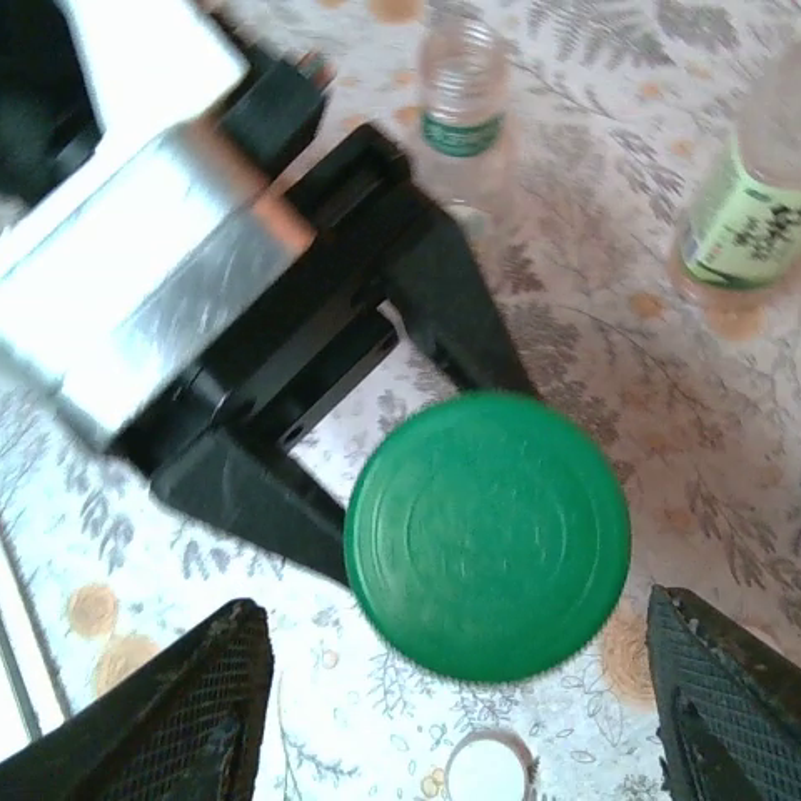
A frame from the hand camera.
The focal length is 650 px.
**Question:** What advance is still needed to bring the fingertips level with the white bottle cap at (x=489, y=763), in centimeters?
**Answer:** The white bottle cap at (x=489, y=763) is 13.0 cm ahead.

**Question:** Is the white bottle cap at (x=489, y=763) left or right of the robot hand?
**Answer:** Hmm, right.

**Question:** Could you tell me the side and height adjustment to line the gripper up with the green cap at (x=486, y=529), in centimeters?
**Answer:** You'd go 0.3 cm to the right and 1.9 cm up.

**Question:** In the wrist camera's image, what's the vertical gap between the white bottle cap at (x=489, y=763) and the gripper's pointing direction, in centimeters?
**Answer:** Approximately 22.4 cm down.

